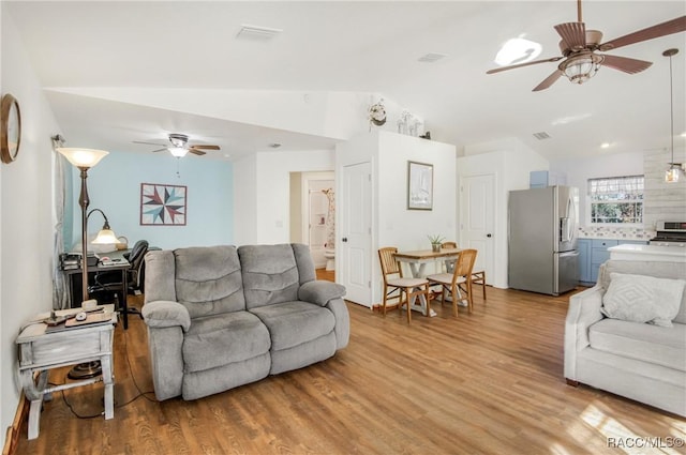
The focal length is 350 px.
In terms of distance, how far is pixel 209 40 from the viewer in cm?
272

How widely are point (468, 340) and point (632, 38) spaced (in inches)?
111

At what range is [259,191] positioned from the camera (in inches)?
246

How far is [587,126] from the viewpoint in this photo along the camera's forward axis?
5547 mm

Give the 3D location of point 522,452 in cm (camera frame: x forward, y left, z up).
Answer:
(188, -97, -122)

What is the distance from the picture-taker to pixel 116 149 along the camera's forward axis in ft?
19.7

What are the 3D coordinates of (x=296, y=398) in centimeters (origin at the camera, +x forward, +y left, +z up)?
(248, 33, -122)

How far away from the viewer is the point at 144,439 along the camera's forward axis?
2.03 m

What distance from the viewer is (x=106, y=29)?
235cm

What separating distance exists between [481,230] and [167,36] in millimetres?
5632

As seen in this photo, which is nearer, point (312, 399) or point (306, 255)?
point (312, 399)

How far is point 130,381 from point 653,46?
599cm

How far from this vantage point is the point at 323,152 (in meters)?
6.05

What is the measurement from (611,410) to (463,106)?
4.34m

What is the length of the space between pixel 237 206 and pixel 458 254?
4442mm

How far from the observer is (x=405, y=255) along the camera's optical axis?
4520 mm

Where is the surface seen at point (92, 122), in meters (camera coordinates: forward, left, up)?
(4.33, 3.11, 1.30)

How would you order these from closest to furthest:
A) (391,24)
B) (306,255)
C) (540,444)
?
(540,444), (391,24), (306,255)

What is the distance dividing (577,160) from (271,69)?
20.8 feet

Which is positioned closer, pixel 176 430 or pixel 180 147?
pixel 176 430

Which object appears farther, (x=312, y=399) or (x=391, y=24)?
(x=391, y=24)

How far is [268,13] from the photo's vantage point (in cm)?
246

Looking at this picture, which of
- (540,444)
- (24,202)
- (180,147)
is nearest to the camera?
(540,444)
